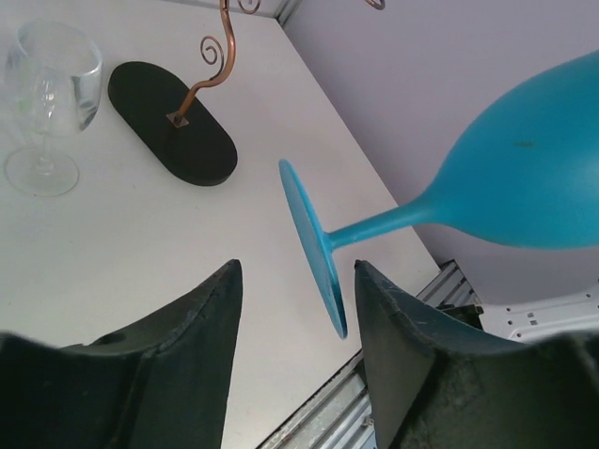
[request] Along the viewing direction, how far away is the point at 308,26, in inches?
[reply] roughly 34.8 inches
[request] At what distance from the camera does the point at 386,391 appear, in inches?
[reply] roughly 3.7 inches
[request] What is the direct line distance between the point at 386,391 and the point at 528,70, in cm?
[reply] roughly 72.0 centimetres
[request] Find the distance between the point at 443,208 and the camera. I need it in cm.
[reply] roughly 14.8 centimetres
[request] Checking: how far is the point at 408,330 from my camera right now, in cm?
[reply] roughly 7.9 centimetres
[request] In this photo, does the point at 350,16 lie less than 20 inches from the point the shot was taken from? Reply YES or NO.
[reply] NO
